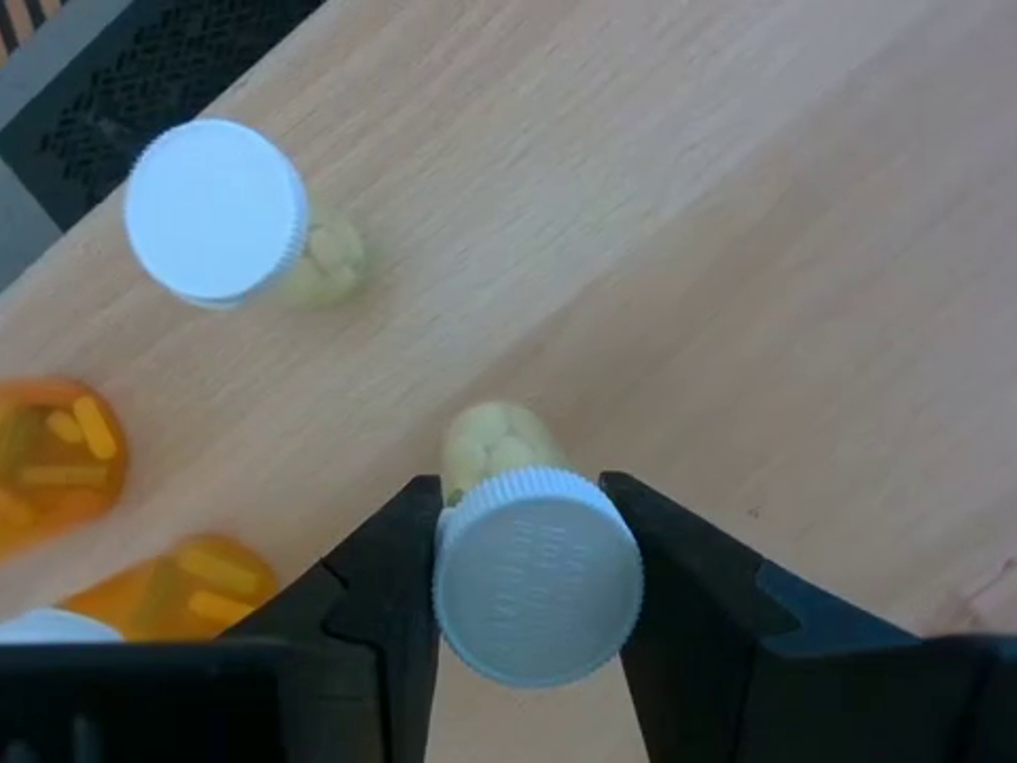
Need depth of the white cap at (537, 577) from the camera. 81 mm
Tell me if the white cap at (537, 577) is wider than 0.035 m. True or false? False
